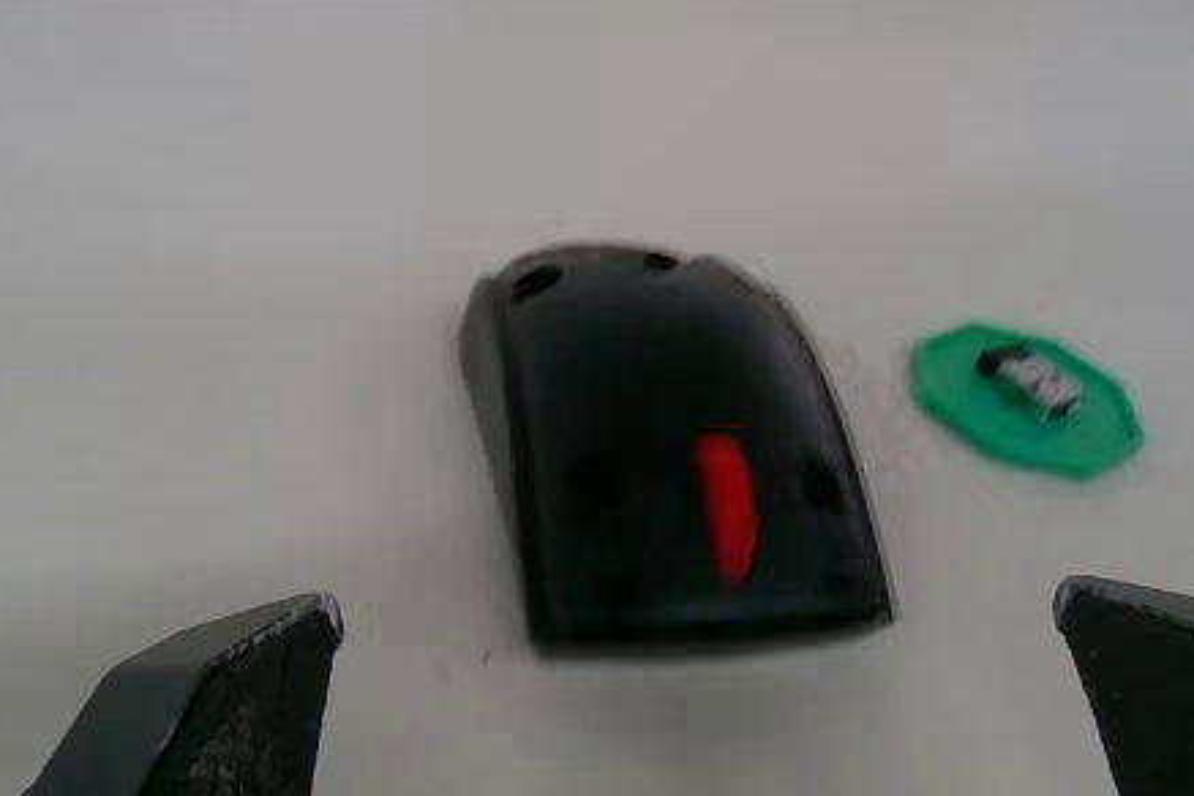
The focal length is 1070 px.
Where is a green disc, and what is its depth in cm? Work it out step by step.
Location: (1080, 445)
Endpoints: (913, 375), (1139, 425)
Span in the image = sqrt((1139 - 913)**2 + (425 - 375)**2) = 231 px
Actual span ~ 5.0 cm
Distance from the camera = focal length * actual span / span in the image = 1070 * 5.0 / 231 = 23.2 cm
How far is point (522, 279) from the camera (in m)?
0.202
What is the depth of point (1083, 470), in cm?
21.6
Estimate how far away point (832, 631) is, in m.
0.161
